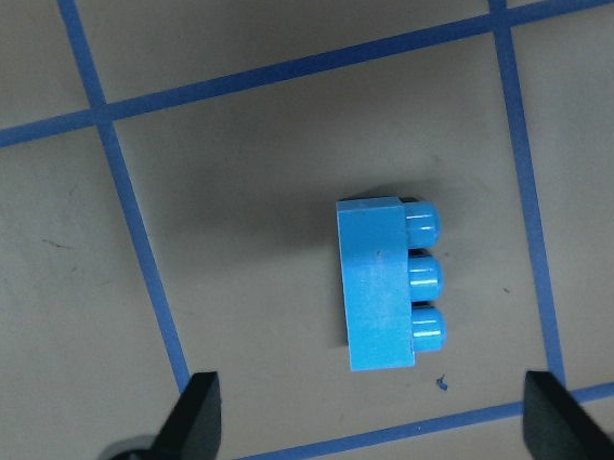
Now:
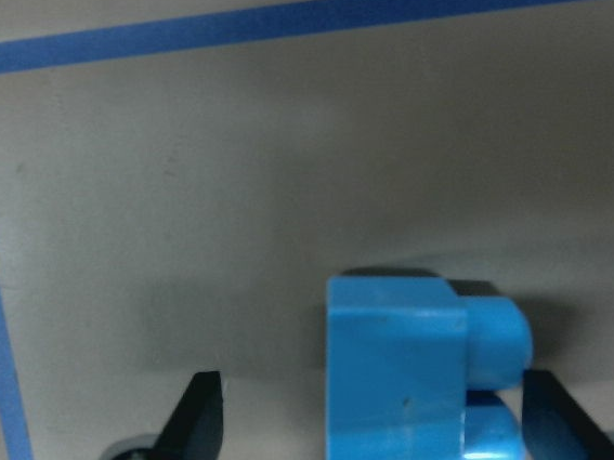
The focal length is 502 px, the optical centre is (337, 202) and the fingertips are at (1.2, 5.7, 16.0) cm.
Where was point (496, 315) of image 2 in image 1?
[420, 207]
